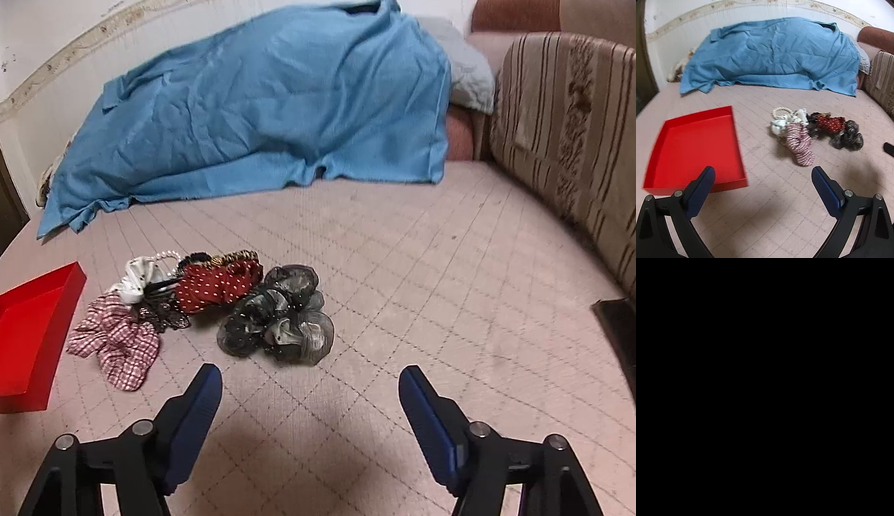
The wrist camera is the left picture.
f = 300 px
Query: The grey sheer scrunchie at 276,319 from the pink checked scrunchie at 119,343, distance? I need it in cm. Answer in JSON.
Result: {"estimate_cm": 14.9}
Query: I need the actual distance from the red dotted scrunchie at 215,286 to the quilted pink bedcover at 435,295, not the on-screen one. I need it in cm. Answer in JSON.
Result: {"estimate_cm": 20.7}
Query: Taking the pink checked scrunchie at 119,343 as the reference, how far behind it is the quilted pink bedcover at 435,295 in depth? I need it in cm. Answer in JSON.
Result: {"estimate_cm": 6.5}
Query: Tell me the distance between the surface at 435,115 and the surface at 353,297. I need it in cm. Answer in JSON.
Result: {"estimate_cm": 39.6}
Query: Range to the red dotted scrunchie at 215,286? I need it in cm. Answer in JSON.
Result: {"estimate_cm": 23.2}
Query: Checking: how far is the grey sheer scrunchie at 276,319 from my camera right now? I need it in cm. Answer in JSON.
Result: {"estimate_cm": 21.5}
